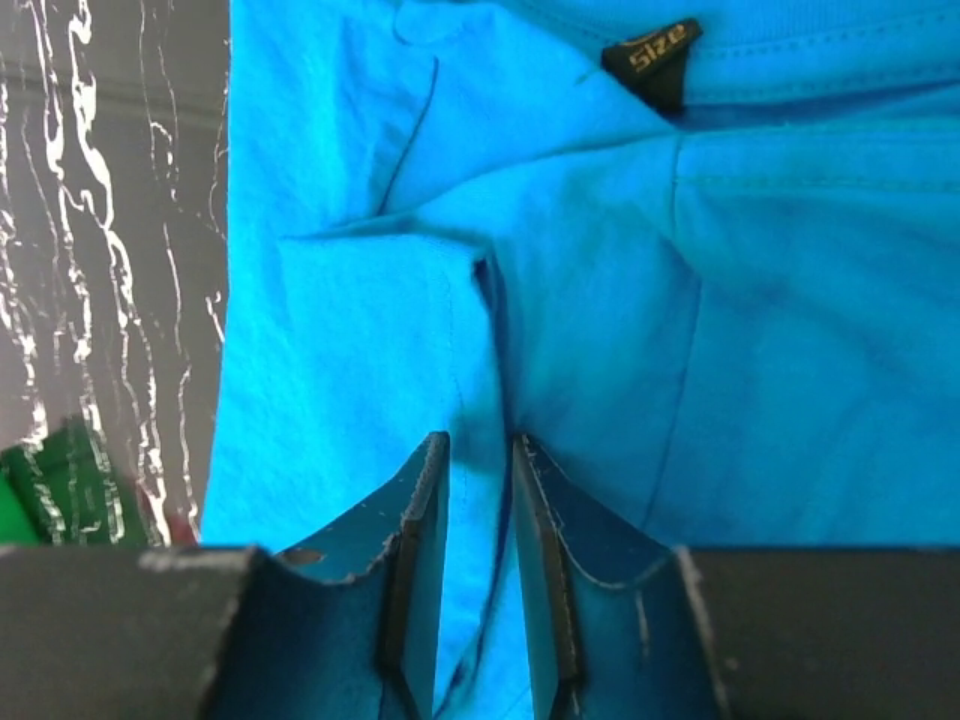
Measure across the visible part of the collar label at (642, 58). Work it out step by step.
True size ≈ 1.6 cm
Endpoints: (605, 49), (684, 68)
Size in pixels = √((684 - 605)² + (68 - 49)²) = 81 px
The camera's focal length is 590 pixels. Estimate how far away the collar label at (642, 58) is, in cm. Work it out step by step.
Depth = focal length × true size / size in pixels = 590 × 1.6 / 81 = 11.7 cm
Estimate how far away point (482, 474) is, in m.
0.152
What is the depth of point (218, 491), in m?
0.226
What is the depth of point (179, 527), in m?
0.288
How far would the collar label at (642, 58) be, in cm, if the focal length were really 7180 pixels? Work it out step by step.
Depth = focal length × true size / size in pixels = 7180 × 1.6 / 81 = 141.8 cm
